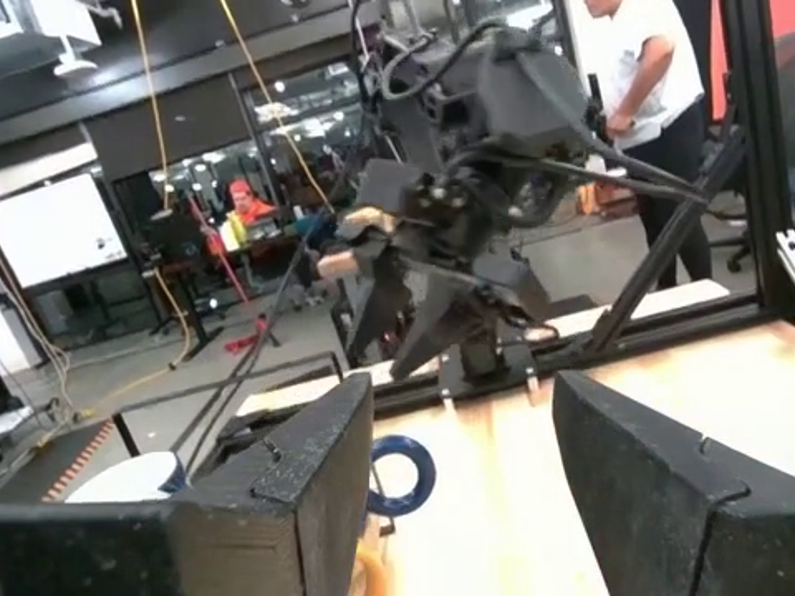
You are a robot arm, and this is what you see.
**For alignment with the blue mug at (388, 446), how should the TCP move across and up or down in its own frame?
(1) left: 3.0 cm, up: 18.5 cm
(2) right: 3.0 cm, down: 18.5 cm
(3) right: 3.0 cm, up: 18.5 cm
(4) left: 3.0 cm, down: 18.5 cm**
(4)

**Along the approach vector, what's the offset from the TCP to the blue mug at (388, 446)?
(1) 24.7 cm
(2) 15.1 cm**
(1)

